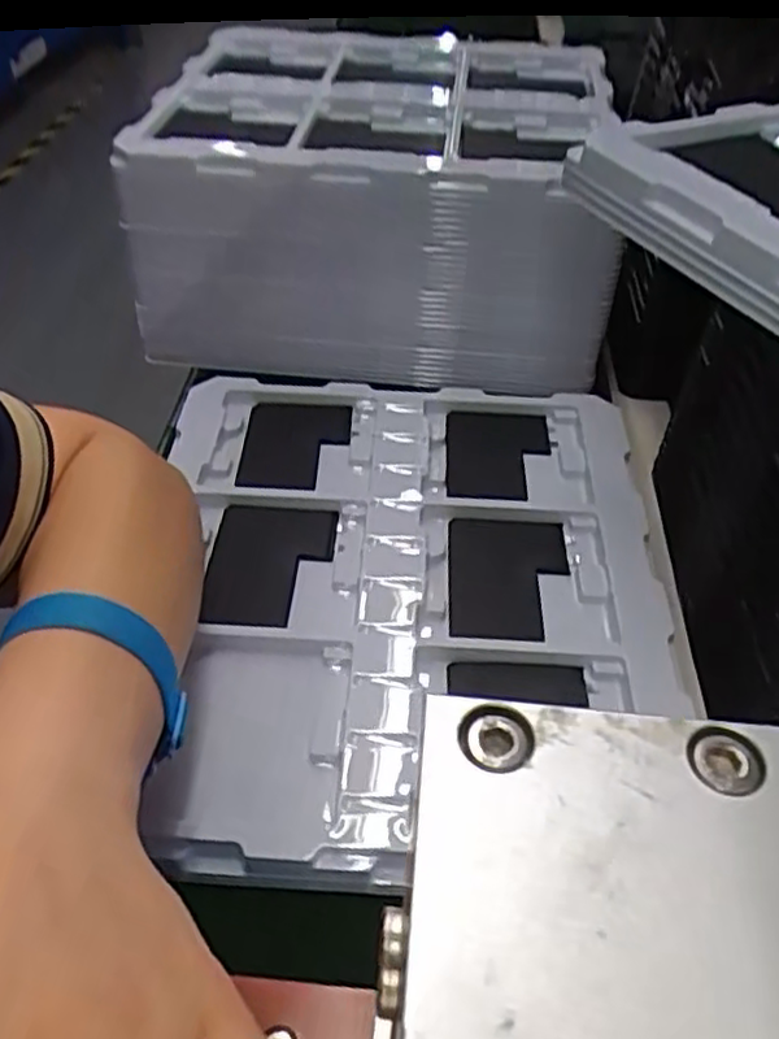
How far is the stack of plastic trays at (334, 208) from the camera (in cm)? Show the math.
Opposite edges: (126, 240), (622, 240)
Real size ≈ 35.6 cm
Size in the image = 622 - 126 = 496 px
Focal length ≈ 830 px
Depth = focal length · real size / size in the image = 830 · 35.6 / 496 = 59.6 cm
